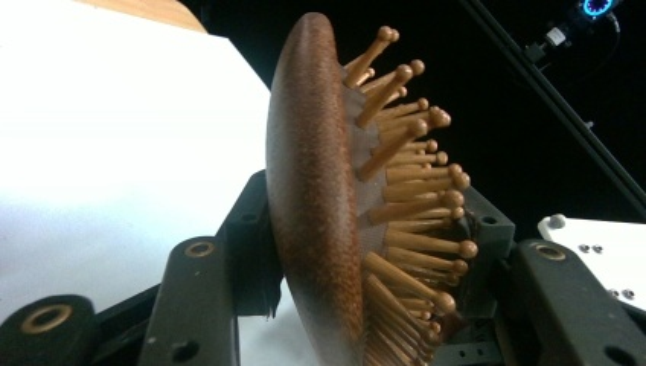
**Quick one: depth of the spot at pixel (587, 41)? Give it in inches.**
33.9in

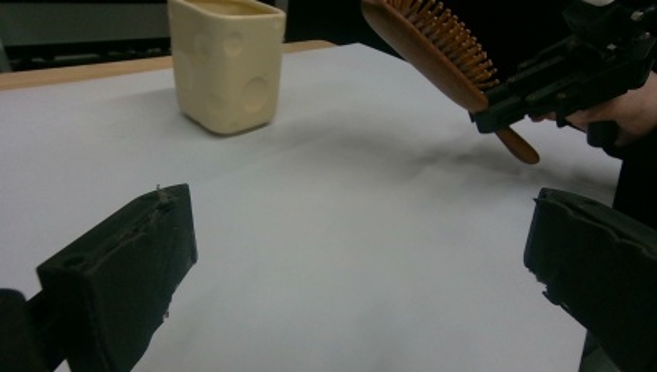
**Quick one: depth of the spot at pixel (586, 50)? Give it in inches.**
11.3in

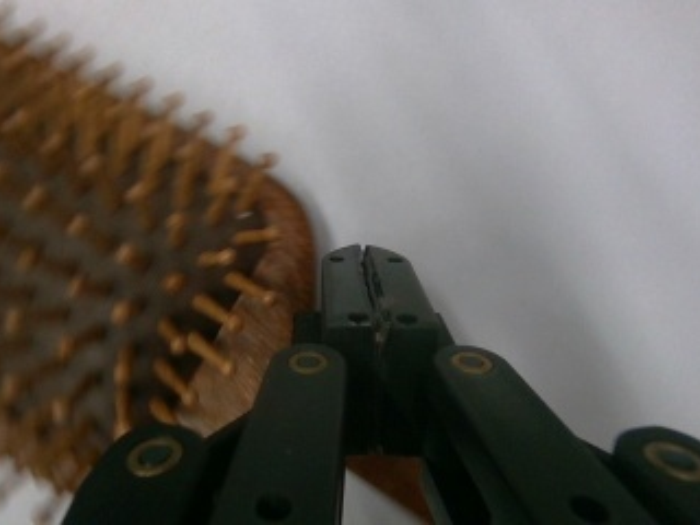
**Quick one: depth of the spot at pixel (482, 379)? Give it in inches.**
2.7in

